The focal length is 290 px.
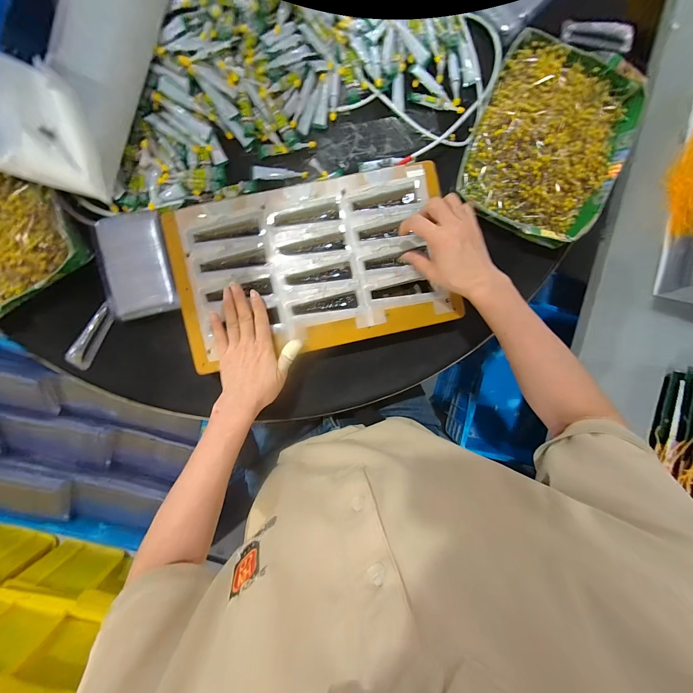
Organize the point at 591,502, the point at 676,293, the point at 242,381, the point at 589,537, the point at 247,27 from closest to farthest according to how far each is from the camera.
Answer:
the point at 589,537 → the point at 591,502 → the point at 242,381 → the point at 247,27 → the point at 676,293

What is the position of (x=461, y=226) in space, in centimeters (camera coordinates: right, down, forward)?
(13.7, -14.3, 34.9)

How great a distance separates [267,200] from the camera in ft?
1.344

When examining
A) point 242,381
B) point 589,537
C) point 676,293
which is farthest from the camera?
point 676,293

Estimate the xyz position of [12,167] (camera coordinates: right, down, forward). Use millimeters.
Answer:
(-430, -231, 379)

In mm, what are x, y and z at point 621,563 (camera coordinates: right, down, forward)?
(160, 126, 171)

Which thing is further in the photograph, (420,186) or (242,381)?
(420,186)

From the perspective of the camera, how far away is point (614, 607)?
155 millimetres

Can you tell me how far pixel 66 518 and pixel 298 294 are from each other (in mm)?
708

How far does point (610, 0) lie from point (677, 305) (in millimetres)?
545

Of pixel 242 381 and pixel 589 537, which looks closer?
pixel 589 537

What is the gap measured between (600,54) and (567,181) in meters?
0.194

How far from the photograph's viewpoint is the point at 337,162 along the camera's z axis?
0.449 m

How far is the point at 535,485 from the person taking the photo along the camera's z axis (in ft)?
0.836

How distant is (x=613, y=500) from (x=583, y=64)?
22.55 inches

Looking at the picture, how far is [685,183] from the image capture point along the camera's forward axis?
460 millimetres

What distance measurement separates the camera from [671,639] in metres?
0.140

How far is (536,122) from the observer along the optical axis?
1.388ft

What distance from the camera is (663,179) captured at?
1.531 feet

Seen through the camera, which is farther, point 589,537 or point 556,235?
point 556,235

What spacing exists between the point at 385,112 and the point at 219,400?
486 millimetres

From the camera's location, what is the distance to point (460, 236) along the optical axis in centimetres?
34.5

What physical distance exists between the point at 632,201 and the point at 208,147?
68.4 centimetres
